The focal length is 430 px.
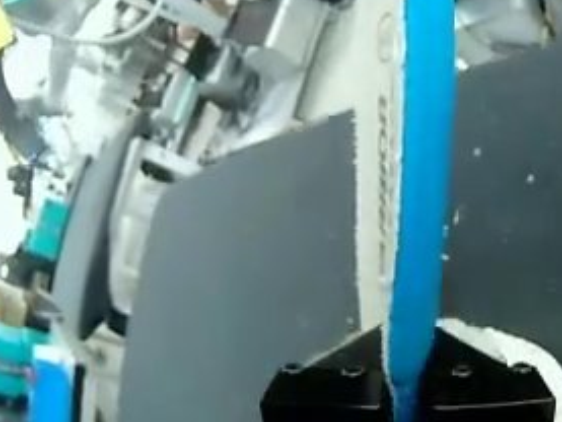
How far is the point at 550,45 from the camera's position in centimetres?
19.0

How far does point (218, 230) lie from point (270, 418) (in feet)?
1.237

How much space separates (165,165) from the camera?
4.388ft

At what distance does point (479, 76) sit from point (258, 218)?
0.733 feet

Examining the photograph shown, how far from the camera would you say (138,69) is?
3831 millimetres

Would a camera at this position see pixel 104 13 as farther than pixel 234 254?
Yes

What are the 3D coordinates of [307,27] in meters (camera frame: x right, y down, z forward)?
(0.095, -0.895, 1.981)

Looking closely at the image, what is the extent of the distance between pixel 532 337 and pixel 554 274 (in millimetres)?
30

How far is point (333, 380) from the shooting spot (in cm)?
8.0

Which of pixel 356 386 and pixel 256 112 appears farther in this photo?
pixel 256 112

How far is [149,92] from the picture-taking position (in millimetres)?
3731

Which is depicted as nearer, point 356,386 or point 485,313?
point 356,386

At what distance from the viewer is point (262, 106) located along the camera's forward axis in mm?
2127

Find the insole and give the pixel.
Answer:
(402, 122)

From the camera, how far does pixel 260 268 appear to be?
352 mm

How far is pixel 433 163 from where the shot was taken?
71 mm

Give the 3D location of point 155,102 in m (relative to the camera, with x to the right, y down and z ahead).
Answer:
(-1.094, -0.864, 3.433)

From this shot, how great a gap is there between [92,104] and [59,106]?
2.902m
